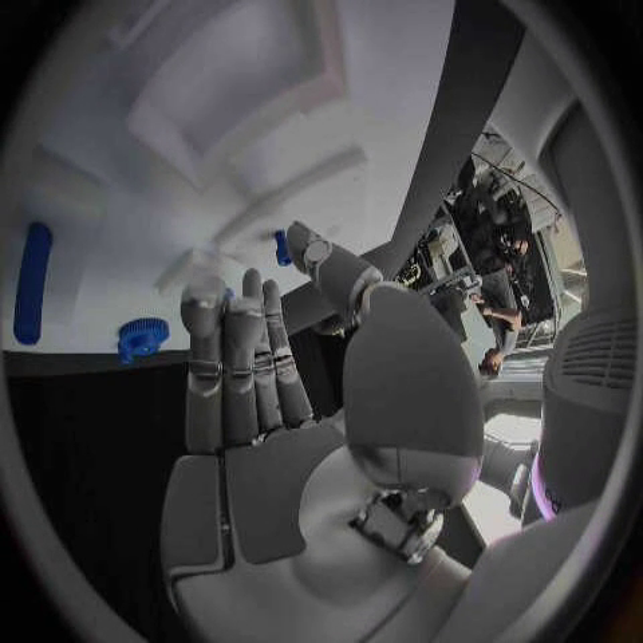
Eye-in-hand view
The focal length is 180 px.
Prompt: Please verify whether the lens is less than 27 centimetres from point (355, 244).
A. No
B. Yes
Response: B

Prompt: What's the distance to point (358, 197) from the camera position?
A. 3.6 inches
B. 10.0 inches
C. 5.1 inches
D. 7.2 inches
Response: C

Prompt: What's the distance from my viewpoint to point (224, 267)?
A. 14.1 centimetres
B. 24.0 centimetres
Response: A

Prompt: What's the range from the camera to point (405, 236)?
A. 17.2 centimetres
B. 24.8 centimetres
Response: B

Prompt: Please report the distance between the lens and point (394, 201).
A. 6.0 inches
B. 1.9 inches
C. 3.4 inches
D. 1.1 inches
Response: A

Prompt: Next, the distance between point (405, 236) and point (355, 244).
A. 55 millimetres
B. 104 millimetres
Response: B

